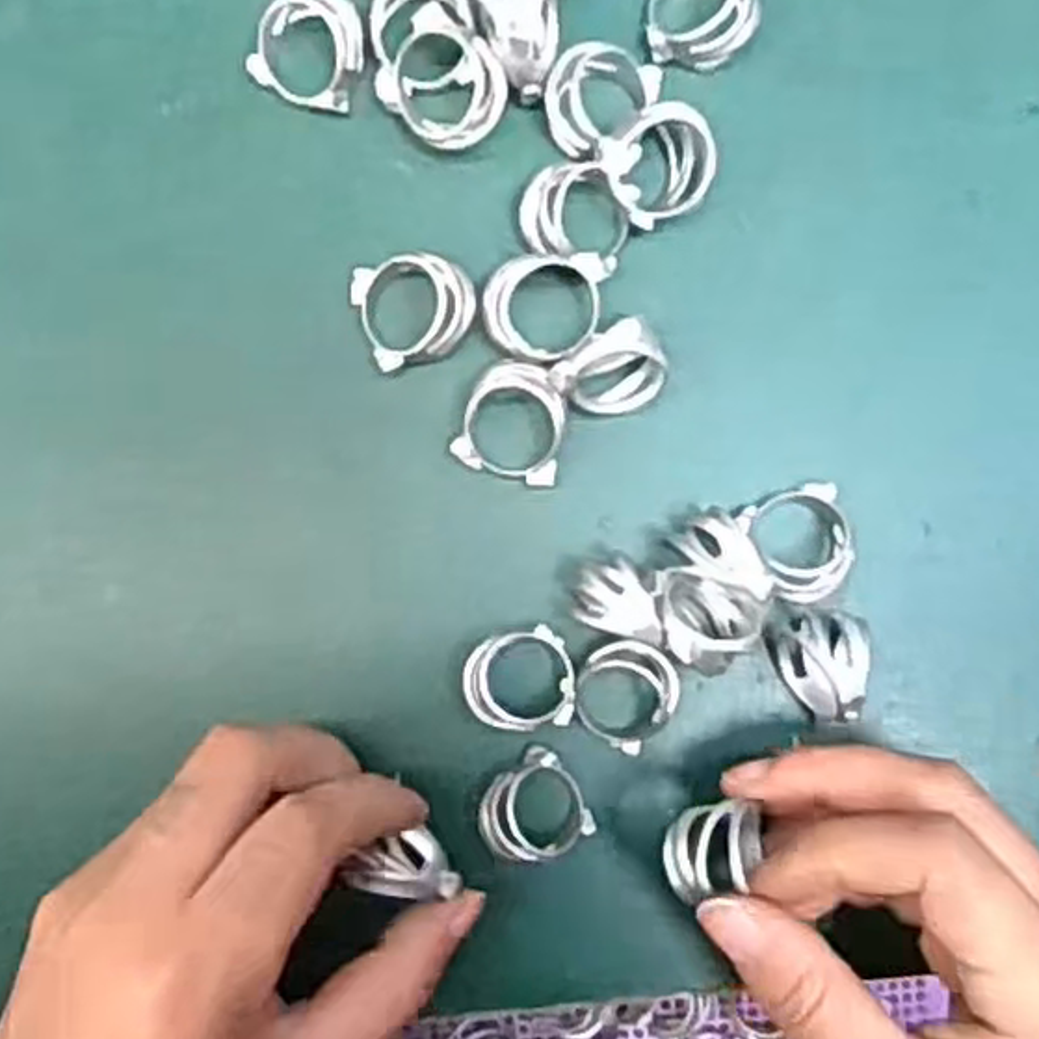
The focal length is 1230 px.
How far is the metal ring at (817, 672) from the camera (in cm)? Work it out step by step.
Edges: (818, 606), (818, 725)
Actual span ≈ 2.6 cm
Apparent span = 725 - 606 = 119 px
Depth = focal length · actual span / apparent span = 1230 · 2.6 / 119 = 26.9 cm
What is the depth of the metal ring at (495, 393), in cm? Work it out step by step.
Edges: (529, 363), (497, 479)
Actual span ≈ 2.7 cm
Apparent span = √((529 - 497)² + (479 - 363)²) = 120 px
Depth = focal length · actual span / apparent span = 1230 · 2.7 / 120 = 27.7 cm
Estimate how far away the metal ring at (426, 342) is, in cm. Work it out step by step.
Edges: (360, 327), (476, 288)
Actual span ≈ 2.7 cm
Apparent span = √((476 - 360)² + (327 - 288)²) = 122 px
Depth = focal length · actual span / apparent span = 1230 · 2.7 / 122 = 27.2 cm
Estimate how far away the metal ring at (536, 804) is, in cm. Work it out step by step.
Edges: (486, 846), (577, 782)
Actual span ≈ 2.5 cm
Apparent span = √((577 - 486)² + (846 - 782)²) = 111 px
Depth = focal length · actual span / apparent span = 1230 · 2.5 / 111 = 27.7 cm
